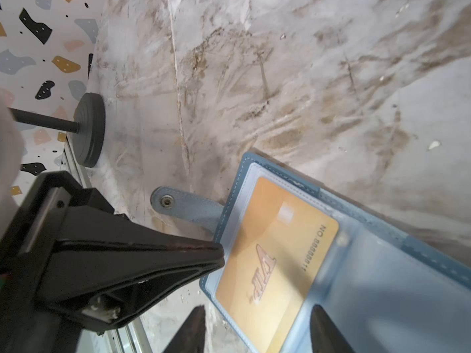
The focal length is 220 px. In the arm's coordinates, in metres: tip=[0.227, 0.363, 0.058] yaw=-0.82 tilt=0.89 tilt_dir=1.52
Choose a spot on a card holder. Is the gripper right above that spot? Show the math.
Card holder: at (438, 328)
Spot straight below the gripper: (291, 299)
Error right in the picture: about 0.060 m
Error up in the picture: about 0.001 m
Picture right, in the arm's axes = (cos(yaw), sin(yaw)) = (cos(-0.82), sin(-0.82)) = (0.682, -0.731)
Picture up, in the arm's axes = (-sin(yaw), cos(yaw)) = (0.731, 0.682)
Move = error right * picture right + error up * picture up = 0.060 * (0.682, -0.731) + 0.001 * (0.731, 0.682) = (0.042, -0.043) m
New position = tip + move = (0.227, 0.363) + (0.042, -0.043) = (0.269, 0.320) m
Length of the move = sqrt(0.042^2 + (-0.043)^2) = 0.060 m
Lined up (within 0.02 m)? 0.060 >= 0.02, so no
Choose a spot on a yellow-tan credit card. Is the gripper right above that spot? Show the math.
Yellow-tan credit card: at (287, 233)
Spot straight below the gripper: (291, 299)
Error right in the picture: about 0.000 m
Error up in the picture: about 0.032 m
Picture right, in the arm's axes = (cos(yaw), sin(yaw)) = (cos(-0.82), sin(-0.82)) = (0.682, -0.731)
Picture up, in the arm's axes = (-sin(yaw), cos(yaw)) = (0.731, 0.682)
Move = error right * picture right + error up * picture up = 0.000 * (0.682, -0.731) + 0.032 * (0.731, 0.682) = (0.023, 0.022) m
New position = tip + move = (0.227, 0.363) + (0.023, 0.022) = (0.250, 0.385) m
Length of the move = sqrt(0.023^2 + 0.022^2) = 0.032 m
Lined up (within 0.02 m)? 0.032 >= 0.02, so no
